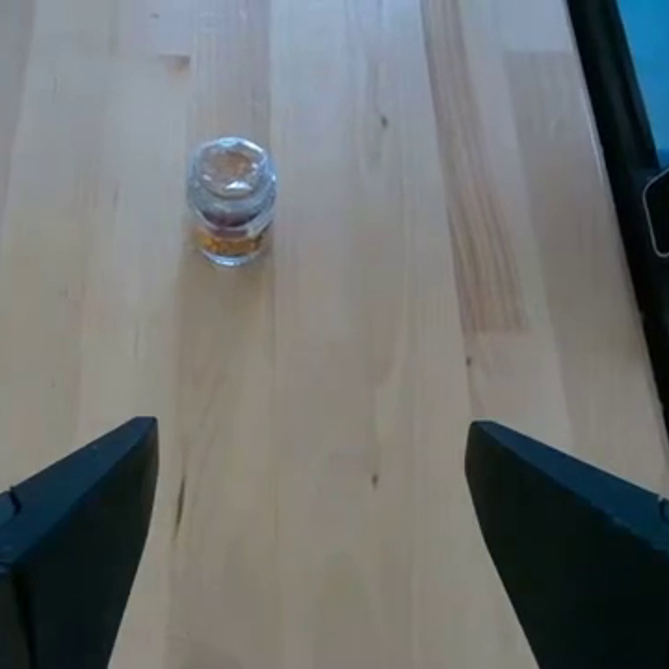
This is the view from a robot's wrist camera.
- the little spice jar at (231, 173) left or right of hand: Left.
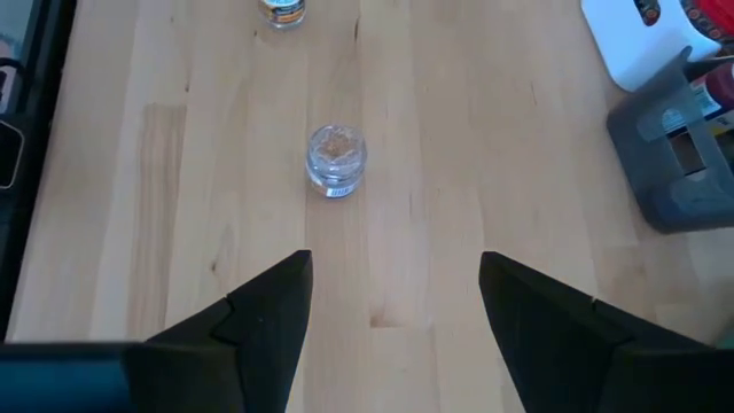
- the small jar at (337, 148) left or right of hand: Left.
